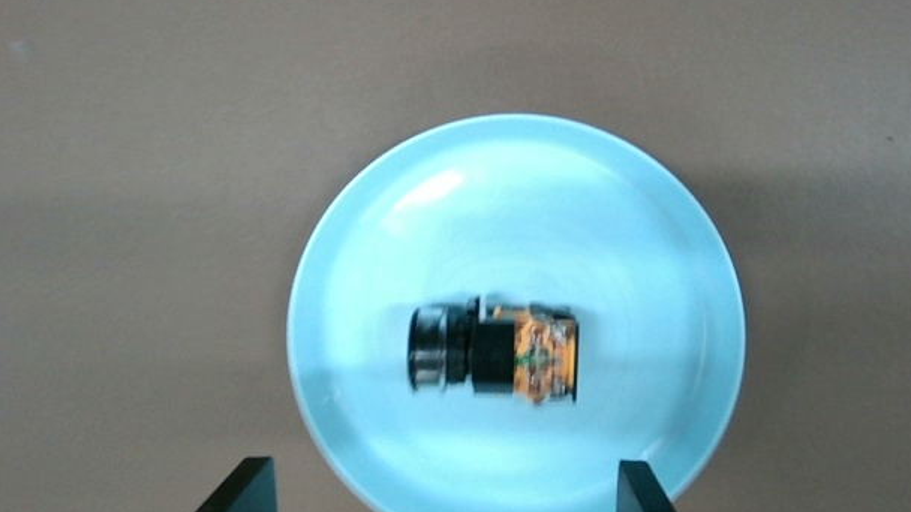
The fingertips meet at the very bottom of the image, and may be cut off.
How far must the end effector move forward until its tips are level with the light blue plate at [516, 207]? No need to be exact. Reply in plain English. Only counting the approach direction, the light blue plate is forward of the fingertip plane by 8 cm.
Left of the end effector or right of it, where's the light blue plate? Reply in plain English. The side of the gripper that the light blue plate is on is the right.
Give the vertical distance between the gripper's pointing direction and the light blue plate in the hand-mounted camera view. No need to be exact. Reply in plain English. To line the gripper up with the light blue plate in its own frame, it must move 8 cm up.
